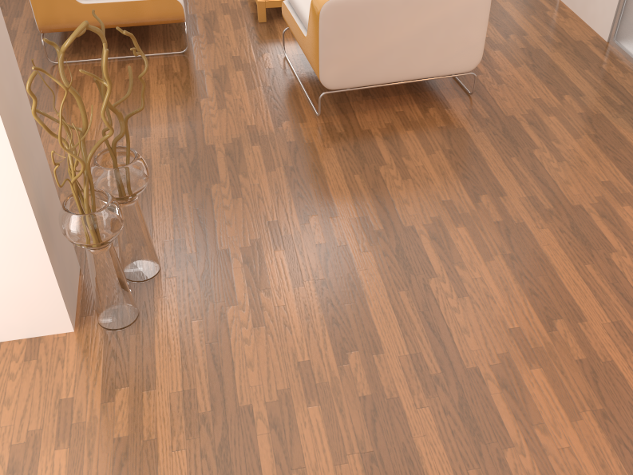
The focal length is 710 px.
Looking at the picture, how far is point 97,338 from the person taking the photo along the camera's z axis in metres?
2.60

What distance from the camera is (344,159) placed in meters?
3.47

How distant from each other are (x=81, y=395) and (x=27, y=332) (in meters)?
0.36

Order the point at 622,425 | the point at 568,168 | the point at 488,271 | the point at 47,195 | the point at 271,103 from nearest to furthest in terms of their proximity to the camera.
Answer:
the point at 622,425, the point at 47,195, the point at 488,271, the point at 568,168, the point at 271,103

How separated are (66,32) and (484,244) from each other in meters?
3.06

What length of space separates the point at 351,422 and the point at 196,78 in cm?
247

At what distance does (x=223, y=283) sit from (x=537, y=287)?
125 cm

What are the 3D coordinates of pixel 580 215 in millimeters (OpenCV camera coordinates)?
(1187, -101, 3127)

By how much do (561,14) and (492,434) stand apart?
351 cm

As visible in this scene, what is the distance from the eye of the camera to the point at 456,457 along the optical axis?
7.24 feet

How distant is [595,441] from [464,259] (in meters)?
0.92

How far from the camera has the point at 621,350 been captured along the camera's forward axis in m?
2.53

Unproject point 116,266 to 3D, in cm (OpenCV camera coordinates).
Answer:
(-69, 10, 249)

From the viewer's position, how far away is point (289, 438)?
7.44 feet

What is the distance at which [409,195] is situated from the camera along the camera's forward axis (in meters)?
3.24

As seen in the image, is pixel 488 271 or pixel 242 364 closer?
pixel 242 364

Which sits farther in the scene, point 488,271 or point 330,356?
point 488,271

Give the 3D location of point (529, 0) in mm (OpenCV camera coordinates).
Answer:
(1517, -1688, 4980)

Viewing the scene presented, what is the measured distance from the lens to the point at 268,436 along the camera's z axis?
228 cm

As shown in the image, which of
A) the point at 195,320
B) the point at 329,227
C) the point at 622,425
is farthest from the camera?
the point at 329,227

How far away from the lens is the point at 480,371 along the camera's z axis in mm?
2462

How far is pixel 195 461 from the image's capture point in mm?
2214

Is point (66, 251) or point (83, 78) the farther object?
point (83, 78)
